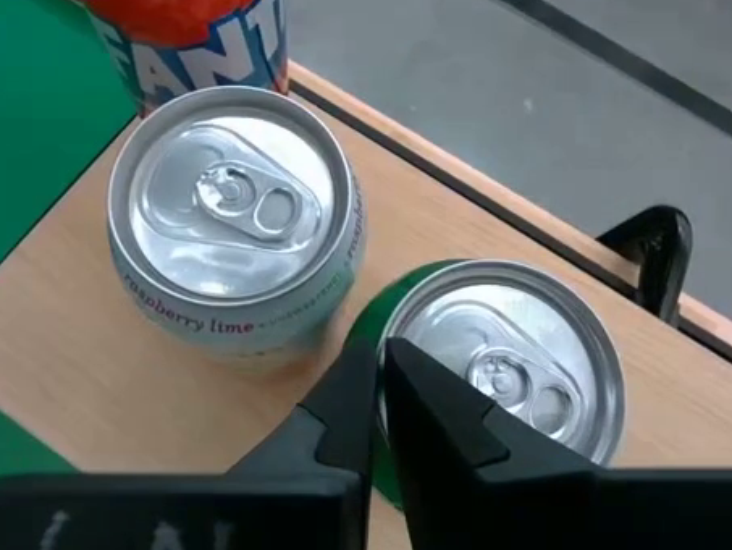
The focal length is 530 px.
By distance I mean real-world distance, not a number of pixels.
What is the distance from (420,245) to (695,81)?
59.05 inches

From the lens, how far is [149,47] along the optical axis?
5.96 inches

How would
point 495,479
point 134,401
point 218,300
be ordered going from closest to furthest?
point 495,479 < point 218,300 < point 134,401

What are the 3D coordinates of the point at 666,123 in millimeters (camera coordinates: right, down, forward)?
(753, -379, 1341)

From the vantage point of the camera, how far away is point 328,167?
0.397ft

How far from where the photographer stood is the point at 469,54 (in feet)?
4.38

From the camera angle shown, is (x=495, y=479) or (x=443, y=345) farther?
(x=443, y=345)

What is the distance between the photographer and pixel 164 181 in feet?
0.38

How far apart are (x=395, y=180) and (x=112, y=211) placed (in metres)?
0.16

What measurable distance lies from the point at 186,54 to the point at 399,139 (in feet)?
0.55

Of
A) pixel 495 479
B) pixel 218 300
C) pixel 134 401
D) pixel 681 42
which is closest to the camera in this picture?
pixel 495 479

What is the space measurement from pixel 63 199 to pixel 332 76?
3.699 ft

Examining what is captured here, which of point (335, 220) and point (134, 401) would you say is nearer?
point (335, 220)

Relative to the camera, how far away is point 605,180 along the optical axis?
4.179 feet

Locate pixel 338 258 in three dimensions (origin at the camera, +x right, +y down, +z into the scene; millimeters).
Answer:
(-6, -4, 118)

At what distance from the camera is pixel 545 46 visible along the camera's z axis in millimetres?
1371

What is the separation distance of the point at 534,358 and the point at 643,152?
1.40 metres

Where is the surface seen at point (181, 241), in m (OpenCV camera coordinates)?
(-0.040, -0.007, 0.110)

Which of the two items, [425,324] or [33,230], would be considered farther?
[33,230]

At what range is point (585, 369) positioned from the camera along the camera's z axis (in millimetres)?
117

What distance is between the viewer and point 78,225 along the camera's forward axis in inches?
9.13

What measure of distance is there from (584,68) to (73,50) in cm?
134.8

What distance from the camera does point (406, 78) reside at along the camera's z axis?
129.4 centimetres
